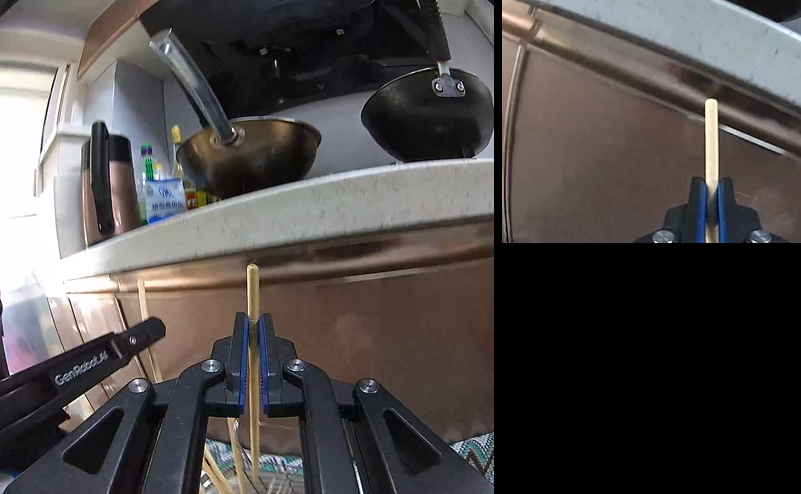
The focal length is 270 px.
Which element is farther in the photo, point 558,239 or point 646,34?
point 558,239

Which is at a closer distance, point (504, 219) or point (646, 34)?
point (646, 34)

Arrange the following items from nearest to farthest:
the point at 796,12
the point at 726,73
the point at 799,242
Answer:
the point at 726,73
the point at 799,242
the point at 796,12

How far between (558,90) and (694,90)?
0.368 feet

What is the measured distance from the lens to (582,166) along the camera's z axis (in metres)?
0.228

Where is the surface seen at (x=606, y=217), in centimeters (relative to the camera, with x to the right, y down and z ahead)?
(-4.5, 8.8, 23.8)

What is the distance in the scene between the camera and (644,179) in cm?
21.6

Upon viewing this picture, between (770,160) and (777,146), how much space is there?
0.040 feet

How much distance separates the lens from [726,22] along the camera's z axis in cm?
16.3

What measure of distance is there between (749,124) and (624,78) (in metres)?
0.097

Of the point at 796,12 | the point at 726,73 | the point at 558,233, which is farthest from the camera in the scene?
the point at 796,12

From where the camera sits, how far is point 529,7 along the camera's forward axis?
8.01 inches

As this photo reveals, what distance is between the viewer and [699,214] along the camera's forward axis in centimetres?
9.3

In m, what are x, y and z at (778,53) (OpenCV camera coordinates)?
(0.083, -0.045, 0.160)

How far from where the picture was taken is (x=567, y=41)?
201 mm

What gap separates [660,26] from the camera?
0.175 meters

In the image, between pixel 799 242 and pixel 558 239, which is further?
pixel 558 239

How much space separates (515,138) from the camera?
242 mm

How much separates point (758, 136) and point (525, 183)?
22.9 centimetres

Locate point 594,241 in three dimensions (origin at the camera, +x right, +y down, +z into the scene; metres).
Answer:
(-0.063, 0.120, 0.252)

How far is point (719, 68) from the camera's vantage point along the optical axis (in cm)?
17.3

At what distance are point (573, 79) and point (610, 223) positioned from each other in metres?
0.133

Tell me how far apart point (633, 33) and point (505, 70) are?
0.440ft
